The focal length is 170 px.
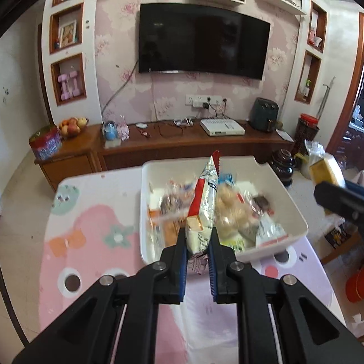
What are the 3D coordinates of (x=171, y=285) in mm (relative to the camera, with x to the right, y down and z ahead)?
(-5, 47, 69)

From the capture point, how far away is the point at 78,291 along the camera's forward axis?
246mm

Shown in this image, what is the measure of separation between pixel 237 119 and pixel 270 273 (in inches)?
62.48

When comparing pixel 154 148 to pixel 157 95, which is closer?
pixel 154 148

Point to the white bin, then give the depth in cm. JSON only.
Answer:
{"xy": [270, 184], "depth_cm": 39.1}

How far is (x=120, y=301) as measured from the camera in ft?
0.20

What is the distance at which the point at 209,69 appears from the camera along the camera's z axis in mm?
1163

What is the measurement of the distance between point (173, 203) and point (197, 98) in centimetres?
129.9

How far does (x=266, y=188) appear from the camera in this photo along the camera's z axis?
16.10 inches

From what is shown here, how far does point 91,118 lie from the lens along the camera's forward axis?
120.2cm

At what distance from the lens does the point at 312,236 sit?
40.22 inches

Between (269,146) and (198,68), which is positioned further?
(269,146)

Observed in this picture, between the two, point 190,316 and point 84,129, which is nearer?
point 190,316

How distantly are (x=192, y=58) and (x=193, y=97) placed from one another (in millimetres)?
365

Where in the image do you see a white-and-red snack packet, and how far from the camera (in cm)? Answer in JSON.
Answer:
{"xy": [203, 207], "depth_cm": 10.7}

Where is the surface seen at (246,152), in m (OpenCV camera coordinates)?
(0.546, -0.260, 1.389)

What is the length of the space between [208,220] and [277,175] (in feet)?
4.63

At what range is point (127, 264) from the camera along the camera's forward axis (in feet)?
0.99

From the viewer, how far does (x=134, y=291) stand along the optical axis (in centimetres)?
6.0
